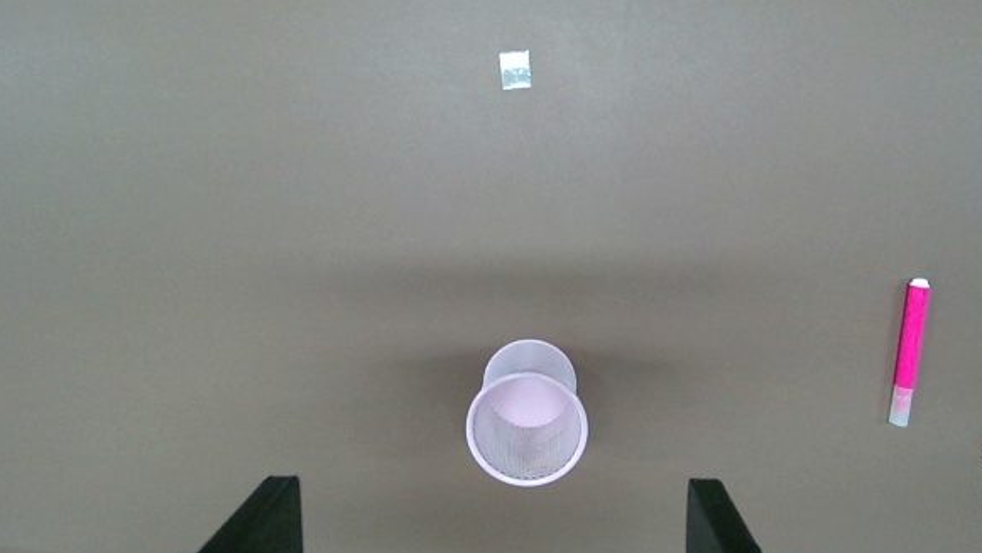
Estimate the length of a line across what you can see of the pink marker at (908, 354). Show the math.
Real size: about 13.5 cm
Opposite edges: (898, 425), (920, 278)
Size in pixels = sqrt((920 - 898)^2 + (425 - 278)^2) = 149 px
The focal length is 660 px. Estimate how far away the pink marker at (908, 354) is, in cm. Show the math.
Distance = focal length * real size / size in pixels = 660 * 13.5 / 149 = 59.8 cm
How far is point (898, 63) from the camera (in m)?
0.53
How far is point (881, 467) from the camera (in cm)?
59.1
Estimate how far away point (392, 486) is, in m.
0.60
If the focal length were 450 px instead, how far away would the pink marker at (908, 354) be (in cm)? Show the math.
Distance = focal length * real size / size in pixels = 450 * 13.5 / 149 = 40.8 cm
